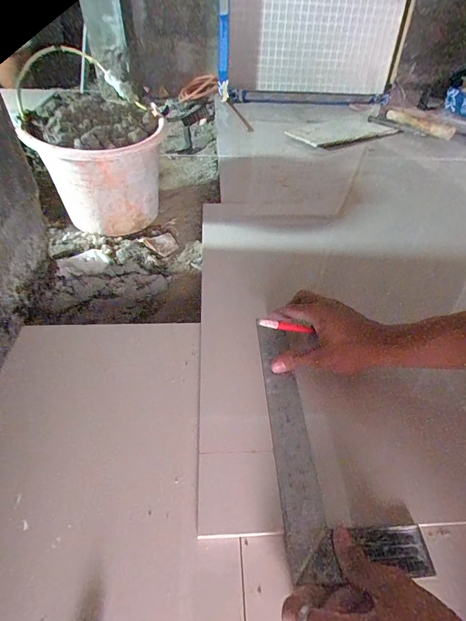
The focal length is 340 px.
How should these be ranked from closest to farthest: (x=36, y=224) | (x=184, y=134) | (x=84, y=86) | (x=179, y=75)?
(x=36, y=224) → (x=184, y=134) → (x=84, y=86) → (x=179, y=75)

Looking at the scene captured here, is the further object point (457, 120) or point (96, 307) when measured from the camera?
point (457, 120)

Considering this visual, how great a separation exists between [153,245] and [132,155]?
168 millimetres

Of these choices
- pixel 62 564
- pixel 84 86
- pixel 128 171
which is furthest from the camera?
pixel 84 86

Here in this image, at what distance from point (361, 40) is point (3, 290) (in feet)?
4.327

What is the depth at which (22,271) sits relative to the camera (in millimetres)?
482

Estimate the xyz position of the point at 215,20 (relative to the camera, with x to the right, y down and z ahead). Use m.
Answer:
(-0.060, -1.001, 1.164)

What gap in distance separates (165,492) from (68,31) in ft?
4.473

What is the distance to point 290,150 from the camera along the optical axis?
3.063 feet

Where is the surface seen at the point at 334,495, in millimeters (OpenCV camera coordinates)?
(101, 184, 336)

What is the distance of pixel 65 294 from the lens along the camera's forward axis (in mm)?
549

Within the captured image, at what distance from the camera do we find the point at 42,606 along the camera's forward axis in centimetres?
27.8

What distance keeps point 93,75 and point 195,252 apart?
1.019m

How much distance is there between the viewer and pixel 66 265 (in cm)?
59.5

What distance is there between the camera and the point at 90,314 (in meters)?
0.537

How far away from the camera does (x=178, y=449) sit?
368 mm

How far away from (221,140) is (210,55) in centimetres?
66.4

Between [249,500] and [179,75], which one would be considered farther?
[179,75]

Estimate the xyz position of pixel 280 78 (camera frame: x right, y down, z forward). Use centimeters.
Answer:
(16.4, -80.8, 117.6)

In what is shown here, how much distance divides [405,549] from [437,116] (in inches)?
54.75

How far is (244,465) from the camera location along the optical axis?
35.6 centimetres

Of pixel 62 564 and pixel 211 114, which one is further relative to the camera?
pixel 211 114

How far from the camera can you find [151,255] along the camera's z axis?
66.1cm
